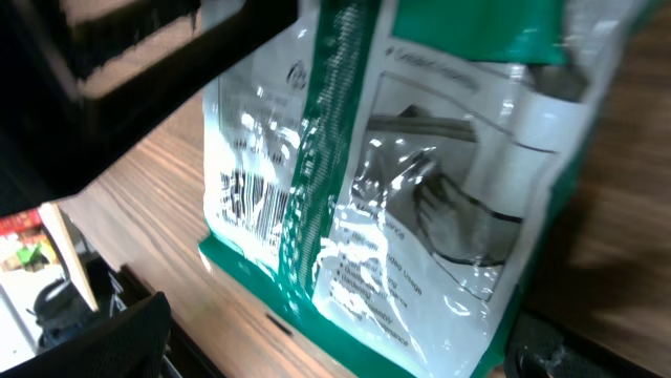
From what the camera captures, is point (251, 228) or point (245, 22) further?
point (251, 228)

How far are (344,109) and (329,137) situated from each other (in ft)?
0.036

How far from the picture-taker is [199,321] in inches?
12.03

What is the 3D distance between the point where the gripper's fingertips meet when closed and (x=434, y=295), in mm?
30

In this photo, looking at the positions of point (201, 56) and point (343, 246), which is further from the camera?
point (343, 246)

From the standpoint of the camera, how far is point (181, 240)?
0.860ft

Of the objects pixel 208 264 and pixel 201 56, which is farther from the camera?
pixel 208 264

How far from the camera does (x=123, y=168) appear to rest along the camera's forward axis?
301mm

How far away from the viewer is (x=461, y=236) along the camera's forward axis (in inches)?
3.49

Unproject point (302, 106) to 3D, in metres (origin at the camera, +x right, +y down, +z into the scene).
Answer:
(-0.010, -0.028, 0.118)

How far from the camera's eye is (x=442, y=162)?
8.8cm

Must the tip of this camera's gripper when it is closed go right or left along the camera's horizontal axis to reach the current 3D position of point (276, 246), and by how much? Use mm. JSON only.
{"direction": "left", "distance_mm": 23}

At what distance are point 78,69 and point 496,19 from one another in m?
0.128

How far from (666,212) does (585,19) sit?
42 mm

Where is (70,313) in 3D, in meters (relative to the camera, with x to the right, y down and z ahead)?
(-1.428, 0.684, 1.838)

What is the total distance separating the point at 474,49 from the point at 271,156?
8.2cm

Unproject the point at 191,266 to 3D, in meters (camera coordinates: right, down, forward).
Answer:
(-0.112, 0.062, 0.269)

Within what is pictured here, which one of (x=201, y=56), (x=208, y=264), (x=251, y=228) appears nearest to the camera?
(x=201, y=56)

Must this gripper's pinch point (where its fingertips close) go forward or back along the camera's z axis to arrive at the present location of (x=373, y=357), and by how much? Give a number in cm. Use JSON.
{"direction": "forward", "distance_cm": 3.1}

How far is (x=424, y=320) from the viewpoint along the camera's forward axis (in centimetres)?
10.3

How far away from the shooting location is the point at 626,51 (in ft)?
0.209

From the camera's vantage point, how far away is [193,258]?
260 millimetres

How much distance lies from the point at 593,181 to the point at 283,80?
95 millimetres

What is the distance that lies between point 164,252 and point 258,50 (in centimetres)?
24.6

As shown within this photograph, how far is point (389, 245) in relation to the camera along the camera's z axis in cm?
10.4

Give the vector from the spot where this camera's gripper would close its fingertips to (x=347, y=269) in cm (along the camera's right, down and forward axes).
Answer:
(0.5, -0.7, 2.2)

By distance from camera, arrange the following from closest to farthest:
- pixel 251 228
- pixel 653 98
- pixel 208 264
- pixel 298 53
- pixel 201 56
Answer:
pixel 653 98
pixel 201 56
pixel 298 53
pixel 251 228
pixel 208 264
